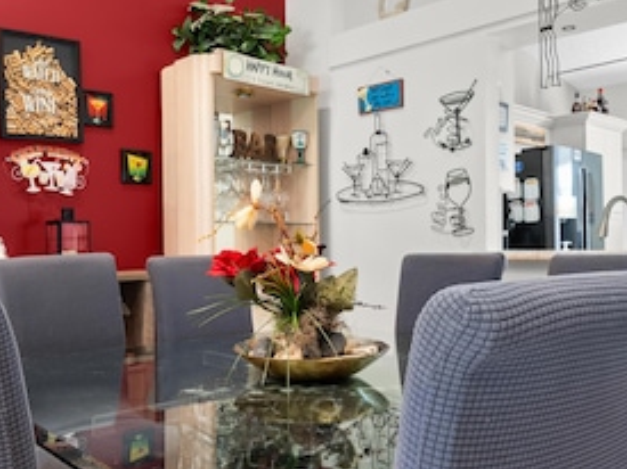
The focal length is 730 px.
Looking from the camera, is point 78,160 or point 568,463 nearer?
point 568,463

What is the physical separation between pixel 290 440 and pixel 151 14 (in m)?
3.16

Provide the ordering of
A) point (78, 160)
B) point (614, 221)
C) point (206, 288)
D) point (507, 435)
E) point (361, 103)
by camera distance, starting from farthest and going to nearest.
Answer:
1. point (614, 221)
2. point (361, 103)
3. point (78, 160)
4. point (206, 288)
5. point (507, 435)

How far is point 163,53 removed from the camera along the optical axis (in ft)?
12.9

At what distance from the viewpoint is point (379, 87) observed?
4040 millimetres

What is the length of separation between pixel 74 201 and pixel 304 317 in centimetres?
215

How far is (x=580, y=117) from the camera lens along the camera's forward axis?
20.6 feet

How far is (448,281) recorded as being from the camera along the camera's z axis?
2.68m

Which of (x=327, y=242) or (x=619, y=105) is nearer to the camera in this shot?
(x=327, y=242)

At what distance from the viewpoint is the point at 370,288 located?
4114mm

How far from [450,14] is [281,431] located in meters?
2.90

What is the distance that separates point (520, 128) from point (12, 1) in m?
3.93

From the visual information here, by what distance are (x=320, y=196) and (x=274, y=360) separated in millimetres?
2718

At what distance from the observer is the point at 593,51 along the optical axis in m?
6.02

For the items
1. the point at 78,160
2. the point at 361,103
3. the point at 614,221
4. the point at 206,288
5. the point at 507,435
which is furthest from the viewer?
the point at 614,221

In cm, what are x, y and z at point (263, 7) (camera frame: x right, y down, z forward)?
(-31, -136, 444)

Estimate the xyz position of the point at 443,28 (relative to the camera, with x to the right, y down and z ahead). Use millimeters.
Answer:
(647, -1032, 3720)

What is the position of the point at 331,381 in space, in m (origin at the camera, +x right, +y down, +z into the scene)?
(0.04, 0.36, 1.74)

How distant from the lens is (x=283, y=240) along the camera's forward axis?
5.75 feet

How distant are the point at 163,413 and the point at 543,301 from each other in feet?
3.46

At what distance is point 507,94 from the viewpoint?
12.6 ft

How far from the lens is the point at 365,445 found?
1225mm

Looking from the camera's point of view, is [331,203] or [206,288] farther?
[331,203]
